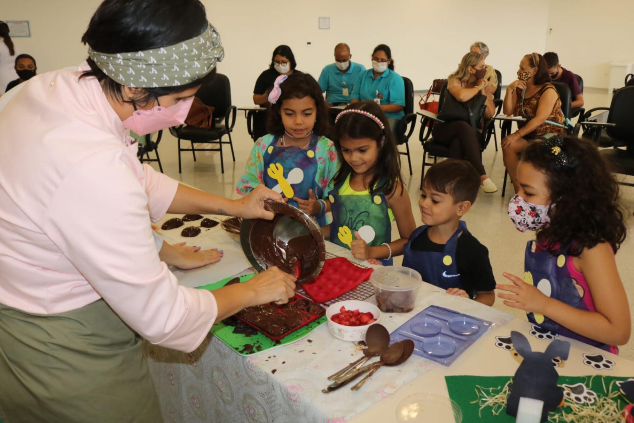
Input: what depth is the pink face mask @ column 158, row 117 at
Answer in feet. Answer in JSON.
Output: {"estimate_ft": 5}
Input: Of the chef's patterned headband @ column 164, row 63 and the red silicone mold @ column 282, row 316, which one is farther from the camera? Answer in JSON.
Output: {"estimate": "red silicone mold"}
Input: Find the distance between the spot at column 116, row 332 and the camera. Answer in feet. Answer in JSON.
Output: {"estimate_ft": 5}
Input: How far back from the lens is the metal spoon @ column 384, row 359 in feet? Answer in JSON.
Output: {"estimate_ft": 5}
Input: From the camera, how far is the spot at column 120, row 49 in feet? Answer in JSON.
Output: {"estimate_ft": 4}
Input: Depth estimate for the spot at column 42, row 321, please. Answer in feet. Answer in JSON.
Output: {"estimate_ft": 4}
